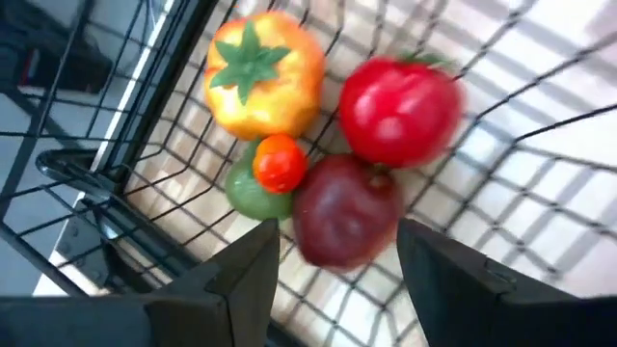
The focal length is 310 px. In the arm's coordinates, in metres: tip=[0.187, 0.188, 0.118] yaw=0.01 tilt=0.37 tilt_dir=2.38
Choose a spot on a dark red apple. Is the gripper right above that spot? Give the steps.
Dark red apple: pixel (348, 197)
Going straight down, the gripper lands at: (362, 199)
Error right in the image ≈ -0.008 m
Error up in the image ≈ 0.002 m
Image right, in the arm's axes = (cos(yaw), sin(yaw)) = (cos(0.01), sin(0.01)) = (1.000, 0.010)
Image up, in the arm's axes = (-sin(yaw), cos(yaw)) = (-0.010, 1.000)
Move = error right × image right + error up × image up = -0.008 × (1.000, 0.010) + 0.002 × (-0.010, 1.000) = (-0.008, 0.002) m
New position = tip + move = (0.187, 0.188) + (-0.008, 0.002) = (0.179, 0.190) m
Distance to move = √((-0.008)² + 0.002²) = 0.008 m
Lined up (within 0.02 m)? 0.008 < 0.02, so yes
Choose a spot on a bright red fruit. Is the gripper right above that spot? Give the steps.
Bright red fruit: pixel (401, 97)
Going straight down, the gripper lands at: (362, 199)
Error right in the image ≈ 0.020 m
Error up in the image ≈ 0.055 m
Image right, in the arm's axes = (cos(yaw), sin(yaw)) = (cos(0.01), sin(0.01)) = (1.000, 0.010)
Image up, in the arm's axes = (-sin(yaw), cos(yaw)) = (-0.010, 1.000)
Move = error right × image right + error up × image up = 0.020 × (1.000, 0.010) + 0.055 × (-0.010, 1.000) = (0.019, 0.055) m
New position = tip + move = (0.187, 0.188) + (0.019, 0.055) = (0.206, 0.243) m
Distance to move = √(0.019² + 0.055²) = 0.058 m
Lined up (within 0.02 m)? 0.058 ≥ 0.02, so no
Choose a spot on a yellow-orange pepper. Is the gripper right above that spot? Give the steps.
Yellow-orange pepper: pixel (266, 59)
Going straight down, the gripper lands at: (362, 199)
Error right in the image ≈ -0.053 m
Error up in the image ≈ 0.080 m
Image right, in the arm's axes = (cos(yaw), sin(yaw)) = (cos(0.01), sin(0.01)) = (1.000, 0.010)
Image up, in the arm's axes = (-sin(yaw), cos(yaw)) = (-0.010, 1.000)
Move = error right × image right + error up × image up = -0.053 × (1.000, 0.010) + 0.080 × (-0.010, 1.000) = (-0.054, 0.079) m
New position = tip + move = (0.187, 0.188) + (-0.054, 0.079) = (0.133, 0.267) m
Distance to move = √((-0.054)² + 0.079²) = 0.096 m
Lined up (within 0.02 m)? 0.096 ≥ 0.02, so no
